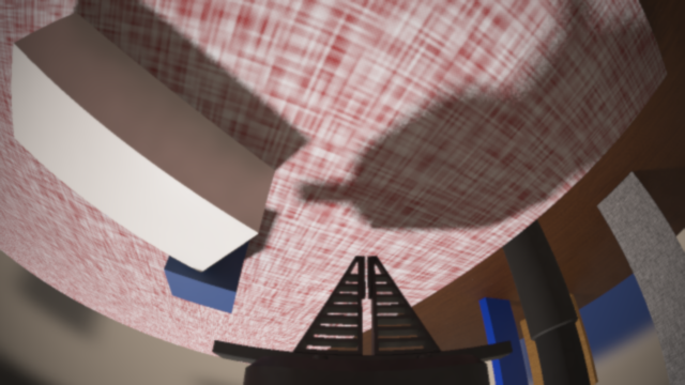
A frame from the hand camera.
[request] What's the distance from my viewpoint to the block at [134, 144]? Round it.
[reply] About 6 cm from the camera.
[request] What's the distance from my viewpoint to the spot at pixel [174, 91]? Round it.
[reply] About 8 cm from the camera.
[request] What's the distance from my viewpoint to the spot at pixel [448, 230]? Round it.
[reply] About 14 cm from the camera.
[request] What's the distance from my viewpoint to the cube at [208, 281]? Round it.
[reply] About 11 cm from the camera.
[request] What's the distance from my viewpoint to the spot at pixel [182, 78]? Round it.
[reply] About 8 cm from the camera.
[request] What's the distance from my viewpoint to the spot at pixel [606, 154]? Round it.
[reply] About 84 cm from the camera.
